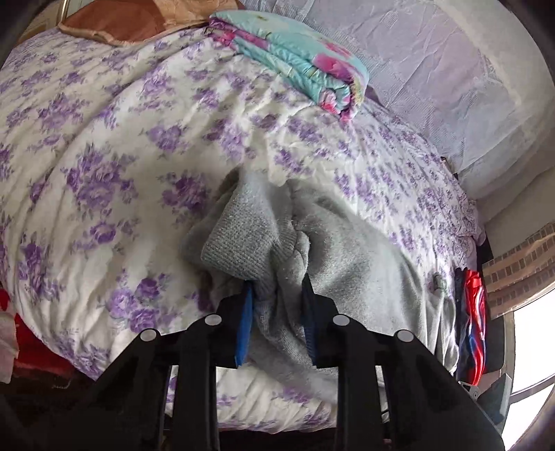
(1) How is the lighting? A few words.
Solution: Bright enough, fairly even
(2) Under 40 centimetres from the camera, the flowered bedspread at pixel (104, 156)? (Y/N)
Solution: Y
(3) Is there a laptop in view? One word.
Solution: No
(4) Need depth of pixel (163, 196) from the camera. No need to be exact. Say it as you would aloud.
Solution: Seventeen centimetres
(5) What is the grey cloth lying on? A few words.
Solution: A bed with a purple floral sheet
